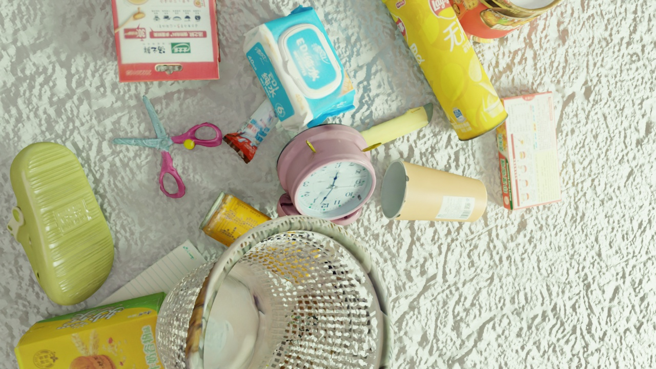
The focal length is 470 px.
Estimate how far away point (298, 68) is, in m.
0.530
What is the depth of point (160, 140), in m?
0.572
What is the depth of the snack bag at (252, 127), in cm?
59.0
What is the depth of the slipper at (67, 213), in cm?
54.3
